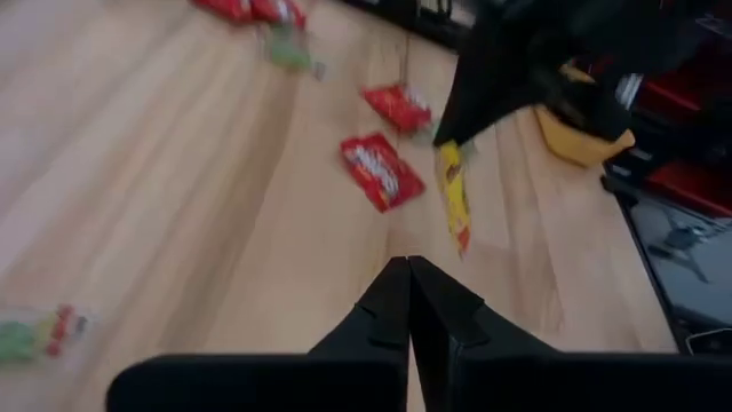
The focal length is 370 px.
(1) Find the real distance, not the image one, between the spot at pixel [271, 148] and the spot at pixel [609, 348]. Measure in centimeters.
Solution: about 36.9 cm
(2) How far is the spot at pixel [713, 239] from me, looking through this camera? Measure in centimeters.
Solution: about 214.2 cm
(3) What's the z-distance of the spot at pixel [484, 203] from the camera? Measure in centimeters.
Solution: about 40.2 cm
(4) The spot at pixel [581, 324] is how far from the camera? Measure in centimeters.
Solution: about 35.4 cm
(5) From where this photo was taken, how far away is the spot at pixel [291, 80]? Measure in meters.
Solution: about 0.395 m
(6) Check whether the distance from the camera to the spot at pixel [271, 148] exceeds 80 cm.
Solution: nope
